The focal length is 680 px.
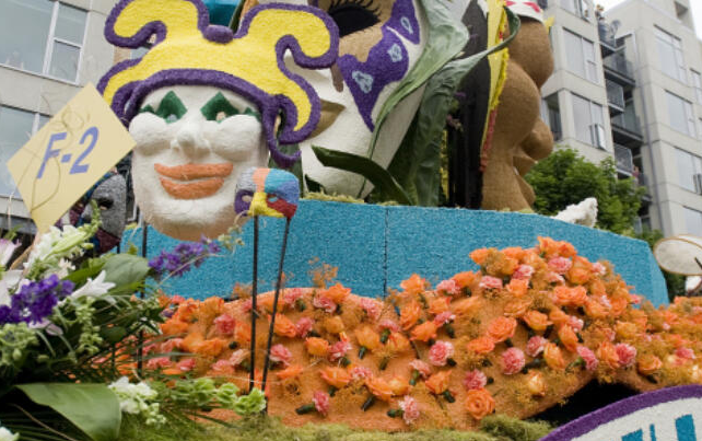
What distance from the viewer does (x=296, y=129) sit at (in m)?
3.63

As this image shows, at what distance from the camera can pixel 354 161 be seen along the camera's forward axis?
161 inches

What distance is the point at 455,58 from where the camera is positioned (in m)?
5.36

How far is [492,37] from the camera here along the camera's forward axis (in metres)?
5.44

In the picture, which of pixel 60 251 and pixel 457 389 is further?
pixel 457 389

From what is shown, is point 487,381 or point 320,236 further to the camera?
point 320,236

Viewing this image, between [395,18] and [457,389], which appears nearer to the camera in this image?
[457,389]

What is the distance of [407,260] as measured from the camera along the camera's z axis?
3.70 metres

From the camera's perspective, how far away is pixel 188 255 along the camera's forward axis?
2.03m

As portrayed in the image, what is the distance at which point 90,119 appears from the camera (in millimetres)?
2284

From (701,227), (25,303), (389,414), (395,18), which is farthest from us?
(701,227)

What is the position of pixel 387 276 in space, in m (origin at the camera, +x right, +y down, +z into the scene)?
(0.19, 0.30, 3.64)

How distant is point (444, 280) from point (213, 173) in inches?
51.9

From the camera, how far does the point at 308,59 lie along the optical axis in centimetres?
369

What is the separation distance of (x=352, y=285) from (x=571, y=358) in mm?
1205

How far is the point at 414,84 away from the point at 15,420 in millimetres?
3744

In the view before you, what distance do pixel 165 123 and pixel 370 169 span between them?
4.09ft

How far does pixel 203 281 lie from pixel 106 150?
5.26 ft

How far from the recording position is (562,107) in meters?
24.5

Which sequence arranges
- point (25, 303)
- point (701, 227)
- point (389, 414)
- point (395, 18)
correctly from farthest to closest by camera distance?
point (701, 227)
point (395, 18)
point (389, 414)
point (25, 303)

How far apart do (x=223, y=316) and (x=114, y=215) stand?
9.72ft

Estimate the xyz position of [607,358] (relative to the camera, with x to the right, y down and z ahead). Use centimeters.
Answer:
(108, 58, 286)

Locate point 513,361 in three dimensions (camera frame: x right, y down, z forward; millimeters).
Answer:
(657, 574, 2747)
